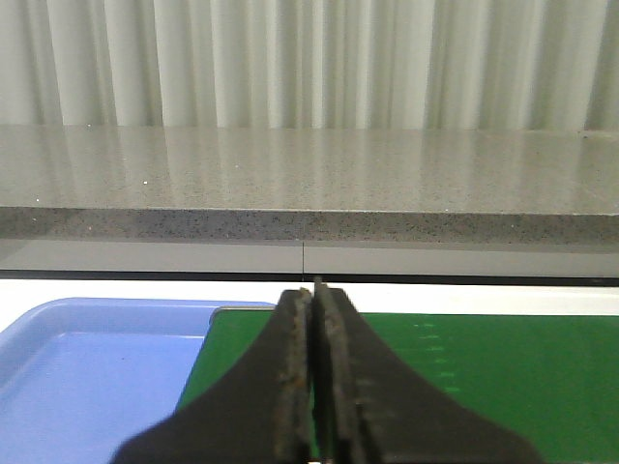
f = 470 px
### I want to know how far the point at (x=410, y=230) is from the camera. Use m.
0.568m

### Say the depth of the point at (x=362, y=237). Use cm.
57.5cm

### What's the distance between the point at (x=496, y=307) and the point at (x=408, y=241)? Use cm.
12.1cm

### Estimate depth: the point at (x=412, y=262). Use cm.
58.6cm

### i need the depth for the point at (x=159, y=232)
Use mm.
582mm

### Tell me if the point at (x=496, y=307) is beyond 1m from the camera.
No

